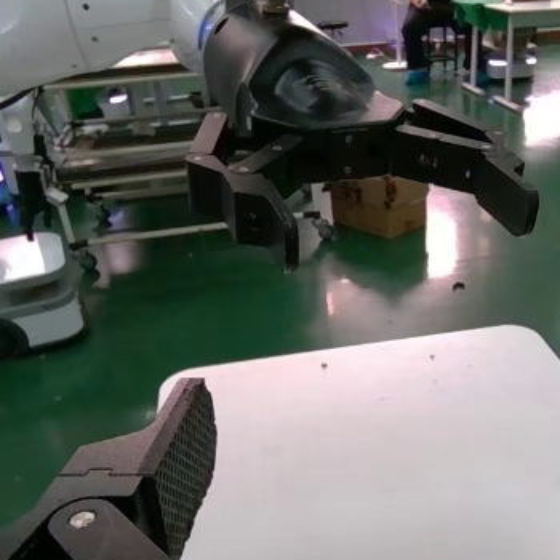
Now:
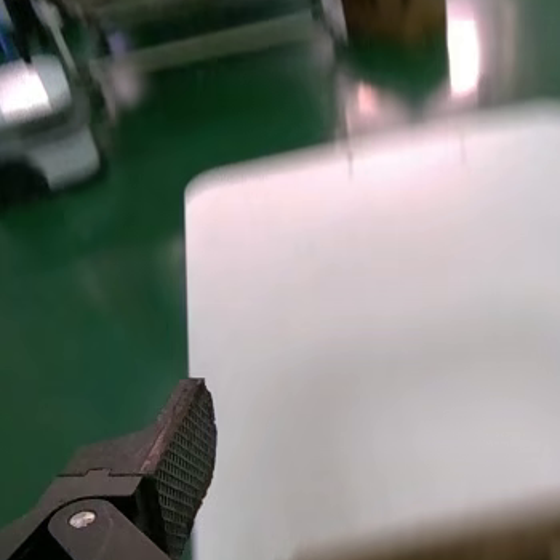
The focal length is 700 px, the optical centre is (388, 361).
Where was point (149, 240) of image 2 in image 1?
[121, 405]
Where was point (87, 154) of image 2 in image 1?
[72, 323]
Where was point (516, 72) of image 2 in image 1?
[489, 277]
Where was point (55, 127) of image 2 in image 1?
[45, 296]
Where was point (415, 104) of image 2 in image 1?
[392, 296]
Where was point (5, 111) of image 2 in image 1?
[0, 278]
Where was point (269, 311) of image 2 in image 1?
[232, 507]
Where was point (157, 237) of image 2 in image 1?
[130, 402]
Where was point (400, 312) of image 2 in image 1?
[363, 517]
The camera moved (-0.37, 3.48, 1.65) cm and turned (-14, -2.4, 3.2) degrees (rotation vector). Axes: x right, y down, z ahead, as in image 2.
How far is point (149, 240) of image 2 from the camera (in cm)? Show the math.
Match in image 1: (121, 405)
Lens distortion: small
Without the rotation = (121, 405) rotated by (14, 2.4, -3.2) degrees = (149, 247)
Shift in y = 247 - 240 = 7 px, too small to triangulate
Depth ~ 201.5 cm
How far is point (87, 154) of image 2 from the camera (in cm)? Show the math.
Match in image 1: (72, 323)
Lens distortion: small
Without the rotation = (72, 323) rotated by (14, 2.4, -3.2) degrees = (88, 166)
Shift in y = 166 - 154 = 12 px
Pixels from centre = 166 - 361 = -195 px
Depth = (focal length * move down - pixels from centre * move ahead) / shift = (700 * 3.48 - (-195) * 1.65) / 12 = (2436 - (-321.75)) / 12 = 2757.75 / 12 = 229.8 cm
